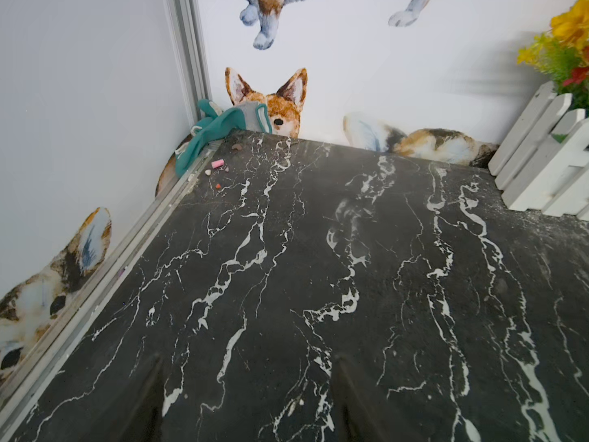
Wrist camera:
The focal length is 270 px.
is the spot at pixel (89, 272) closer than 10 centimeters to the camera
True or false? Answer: false
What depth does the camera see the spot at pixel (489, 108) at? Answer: It's 42.1 centimeters away.
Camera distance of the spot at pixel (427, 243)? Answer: 35.3 centimeters or so.
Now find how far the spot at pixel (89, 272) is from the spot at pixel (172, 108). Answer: Estimated: 26.6 centimeters.
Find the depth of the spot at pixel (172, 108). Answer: 42.2 centimeters or so.
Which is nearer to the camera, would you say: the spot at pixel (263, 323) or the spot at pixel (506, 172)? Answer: The spot at pixel (263, 323), I think.
